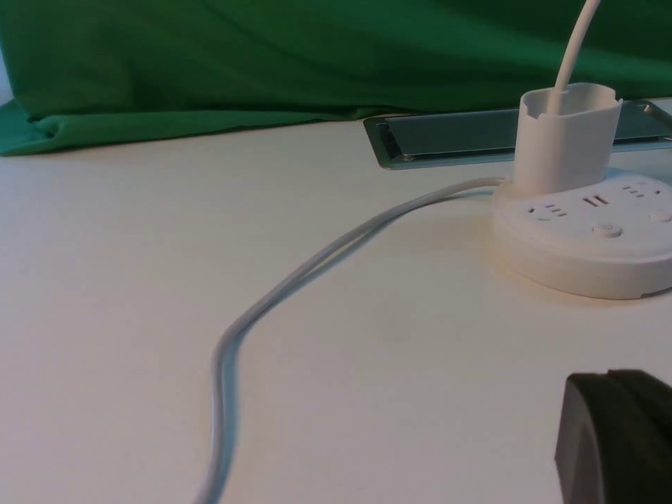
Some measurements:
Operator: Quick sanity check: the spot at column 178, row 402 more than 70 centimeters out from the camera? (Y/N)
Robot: N
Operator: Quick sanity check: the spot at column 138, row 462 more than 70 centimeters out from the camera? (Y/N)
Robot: N
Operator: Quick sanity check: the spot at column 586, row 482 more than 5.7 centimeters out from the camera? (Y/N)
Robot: Y
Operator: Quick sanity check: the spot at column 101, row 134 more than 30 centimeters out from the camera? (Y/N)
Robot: Y
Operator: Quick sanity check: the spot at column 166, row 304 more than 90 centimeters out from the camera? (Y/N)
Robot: N
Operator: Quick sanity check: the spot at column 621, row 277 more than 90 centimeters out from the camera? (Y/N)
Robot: N
